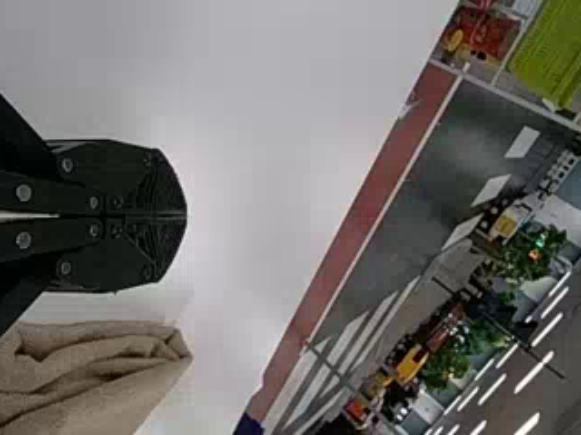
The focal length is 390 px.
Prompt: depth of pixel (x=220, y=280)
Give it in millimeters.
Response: ~441mm.

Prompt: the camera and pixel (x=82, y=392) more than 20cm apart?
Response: Yes.

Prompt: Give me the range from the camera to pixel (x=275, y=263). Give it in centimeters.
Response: ~51.2cm.

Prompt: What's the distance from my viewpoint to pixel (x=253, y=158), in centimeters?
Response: ~35.8cm.

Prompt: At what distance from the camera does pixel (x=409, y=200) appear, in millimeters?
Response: ~3683mm.

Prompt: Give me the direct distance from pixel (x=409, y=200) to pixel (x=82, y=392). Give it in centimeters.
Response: ~360.1cm.

